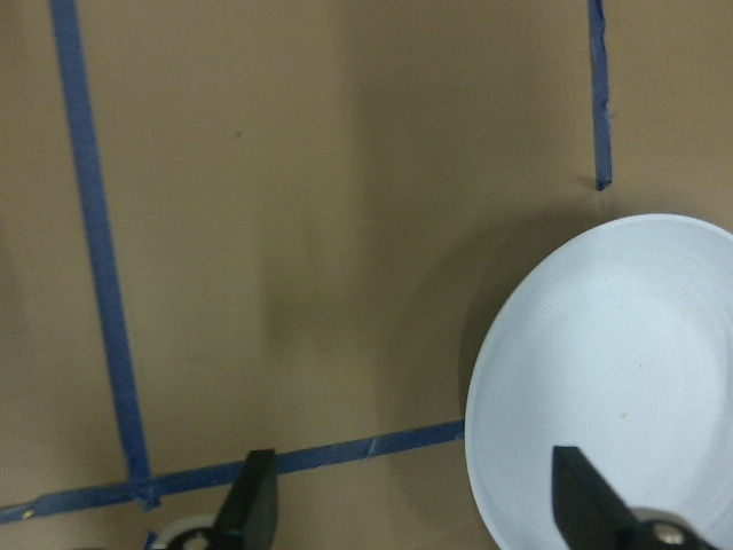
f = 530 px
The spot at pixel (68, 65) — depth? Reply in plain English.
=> 21 cm.
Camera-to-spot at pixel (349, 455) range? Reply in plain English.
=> Roughly 26 cm.
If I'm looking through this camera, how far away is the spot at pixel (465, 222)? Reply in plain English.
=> The camera is 26 cm from the spot at pixel (465, 222).
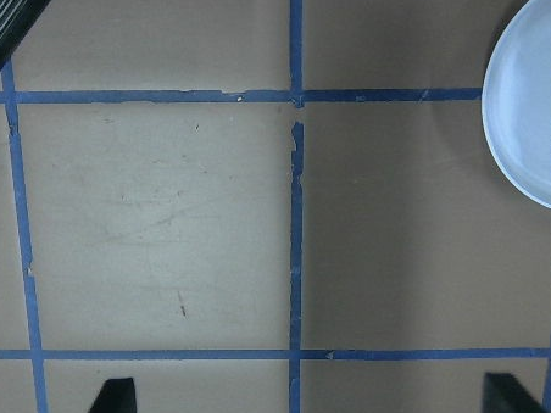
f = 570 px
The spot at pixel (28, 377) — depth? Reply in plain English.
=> 53 cm.
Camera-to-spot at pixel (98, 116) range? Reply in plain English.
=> Roughly 47 cm.
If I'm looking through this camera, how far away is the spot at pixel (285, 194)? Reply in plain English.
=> The camera is 49 cm from the spot at pixel (285, 194).
